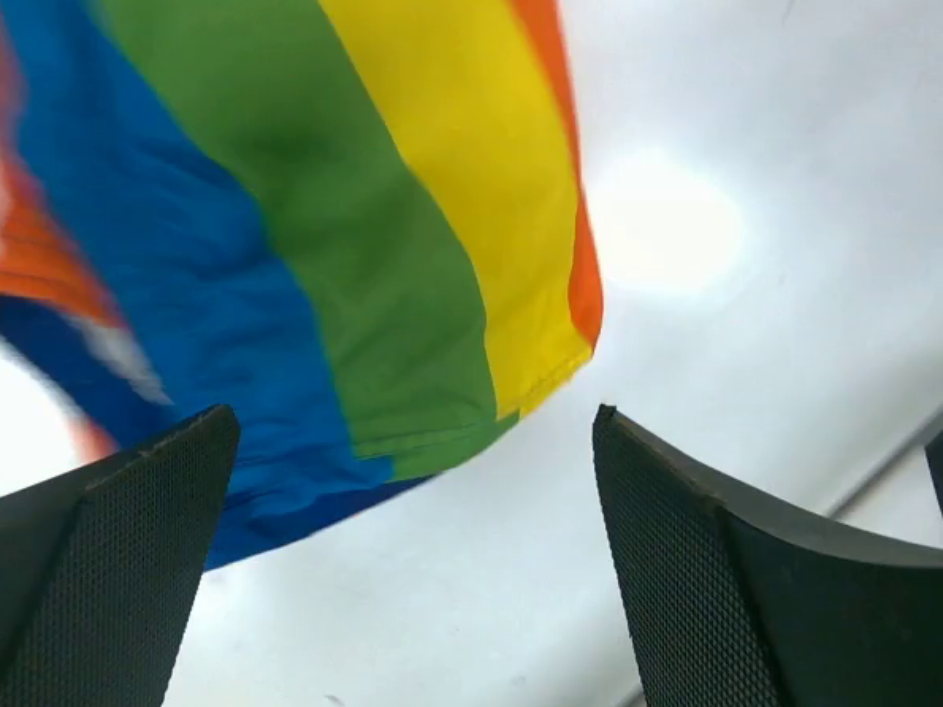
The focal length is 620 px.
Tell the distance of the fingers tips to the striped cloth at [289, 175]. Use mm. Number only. 133
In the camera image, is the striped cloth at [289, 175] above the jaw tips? yes
